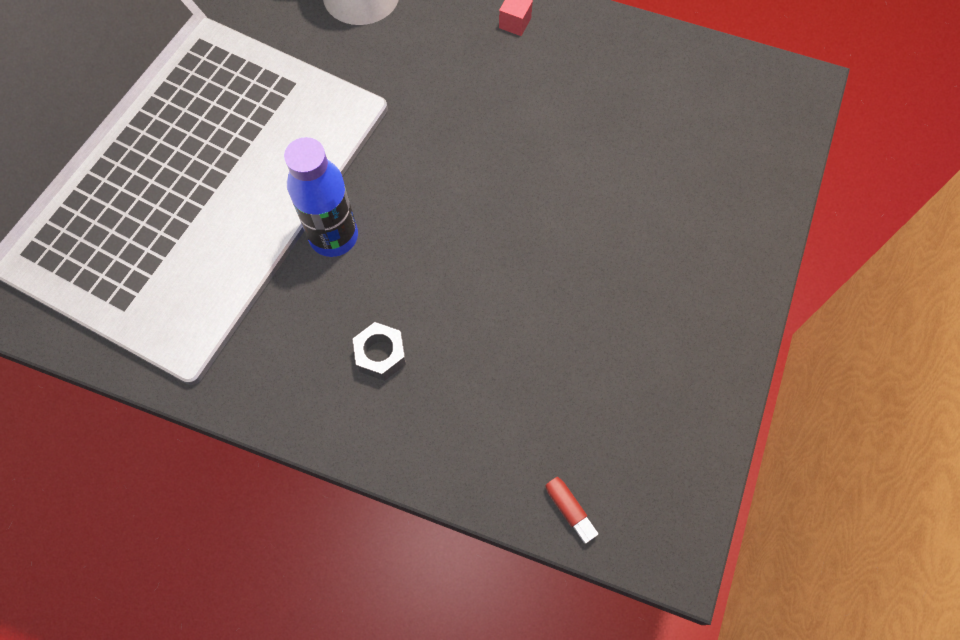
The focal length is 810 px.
So how far is the surface at (395, 330) from the laptop near (155, 168)?
1: 42 cm 2: 27 cm
Answer: 2
Judge whether the bottle near (320, 198) lies more than 80 cm away from the camera.
1: Yes 2: No
Answer: 2
Let me know the depth of the surface at (89, 47).
1: 72 cm 2: 48 cm
Answer: 1
I need to know if the plug near (570, 509) is closer than 100 cm to the camera.
1: No 2: Yes
Answer: 2
How much deeper does the block near (515, 15) sit in the image than the surface at (395, 330)?
1: 52 cm 2: 31 cm 3: 12 cm 4: 19 cm
Answer: 3
